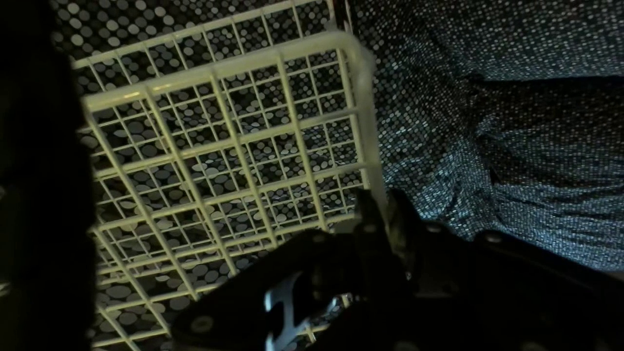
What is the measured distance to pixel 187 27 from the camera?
478mm

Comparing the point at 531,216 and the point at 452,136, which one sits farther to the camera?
the point at 531,216

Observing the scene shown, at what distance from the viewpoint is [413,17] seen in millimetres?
557

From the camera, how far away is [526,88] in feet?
1.997

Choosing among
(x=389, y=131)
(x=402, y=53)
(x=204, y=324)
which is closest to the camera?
(x=204, y=324)

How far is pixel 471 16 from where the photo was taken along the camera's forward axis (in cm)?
49.1

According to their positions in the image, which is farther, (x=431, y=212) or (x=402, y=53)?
(x=431, y=212)

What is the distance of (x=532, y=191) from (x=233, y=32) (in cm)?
64.6

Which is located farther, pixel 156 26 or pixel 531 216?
pixel 531 216

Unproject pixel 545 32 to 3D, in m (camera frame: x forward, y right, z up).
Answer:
(0.461, 0.298, 0.185)

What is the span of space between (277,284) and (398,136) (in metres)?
0.598

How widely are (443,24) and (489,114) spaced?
0.699 feet

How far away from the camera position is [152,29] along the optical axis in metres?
0.470

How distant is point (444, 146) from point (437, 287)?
0.643 meters

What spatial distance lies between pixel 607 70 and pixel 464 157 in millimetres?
283

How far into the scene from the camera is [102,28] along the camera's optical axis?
1.496 ft

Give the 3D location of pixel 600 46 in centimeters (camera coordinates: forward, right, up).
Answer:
(44.6, 35.7, 16.3)

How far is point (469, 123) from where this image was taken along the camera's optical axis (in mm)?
690

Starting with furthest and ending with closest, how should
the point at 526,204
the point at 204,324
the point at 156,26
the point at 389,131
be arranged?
the point at 526,204
the point at 389,131
the point at 156,26
the point at 204,324

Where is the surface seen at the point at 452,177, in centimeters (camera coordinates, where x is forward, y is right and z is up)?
(75.9, 29.4, -0.1)

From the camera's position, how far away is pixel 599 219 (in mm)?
697

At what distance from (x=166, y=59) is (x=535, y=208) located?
0.756 m

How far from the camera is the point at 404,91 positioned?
0.616 metres
